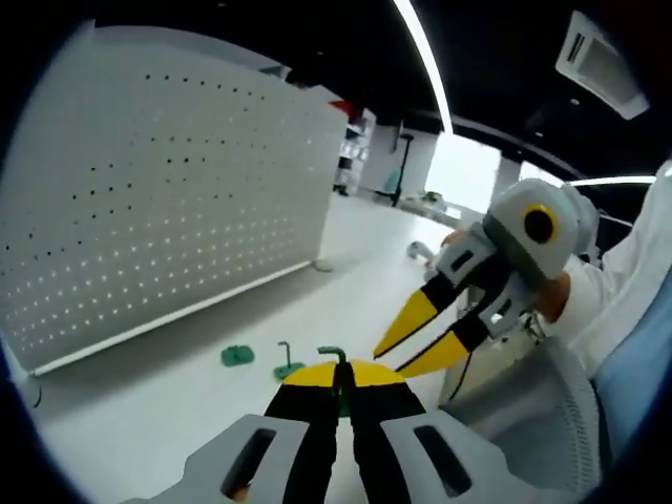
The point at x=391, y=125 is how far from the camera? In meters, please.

4.696

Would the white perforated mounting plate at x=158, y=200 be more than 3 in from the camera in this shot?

Yes.

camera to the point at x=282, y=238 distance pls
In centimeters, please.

43.3

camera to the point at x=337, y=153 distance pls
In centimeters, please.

47.1

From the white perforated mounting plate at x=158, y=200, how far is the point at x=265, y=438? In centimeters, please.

27.5

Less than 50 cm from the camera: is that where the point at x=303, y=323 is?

Yes.

